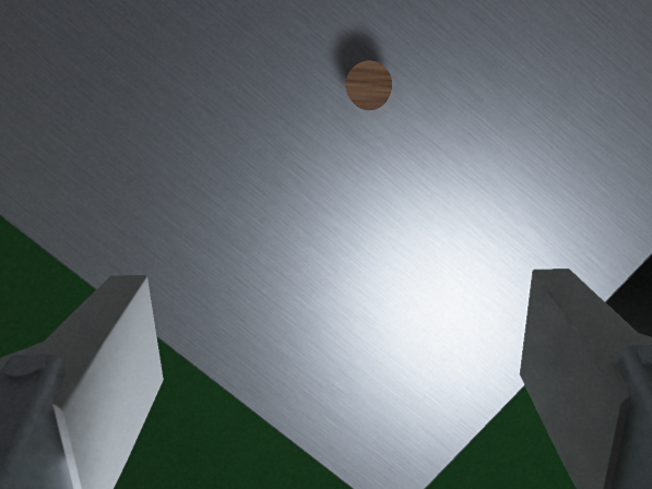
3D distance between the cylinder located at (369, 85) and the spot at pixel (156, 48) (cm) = 15.8
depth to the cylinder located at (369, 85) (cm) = 37.6
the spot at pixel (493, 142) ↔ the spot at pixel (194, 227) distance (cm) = 22.5
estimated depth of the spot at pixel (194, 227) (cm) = 44.3
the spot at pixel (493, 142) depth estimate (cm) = 41.3
